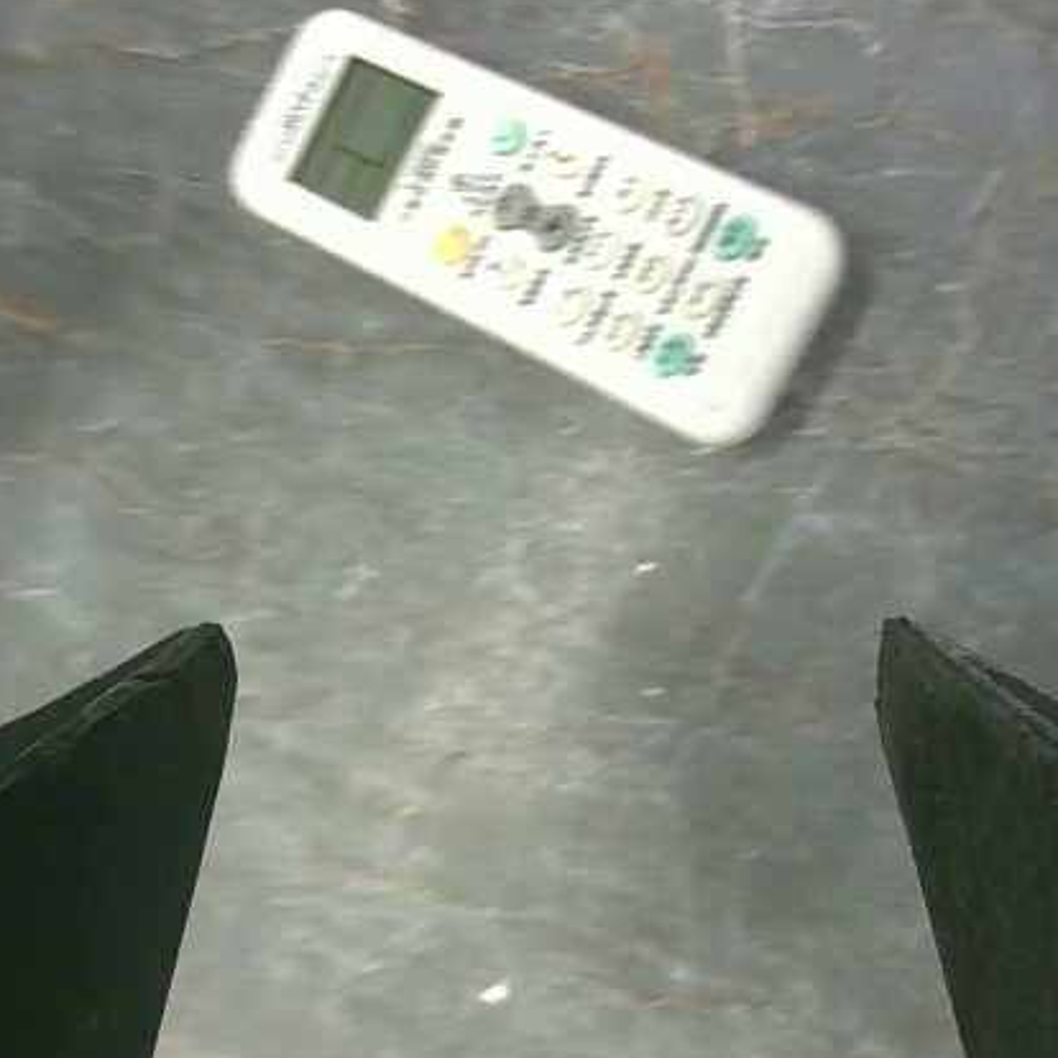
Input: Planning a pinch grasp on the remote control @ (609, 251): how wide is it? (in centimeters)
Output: Around 5 cm, I'd say.
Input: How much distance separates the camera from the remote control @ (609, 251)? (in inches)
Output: 9 in.
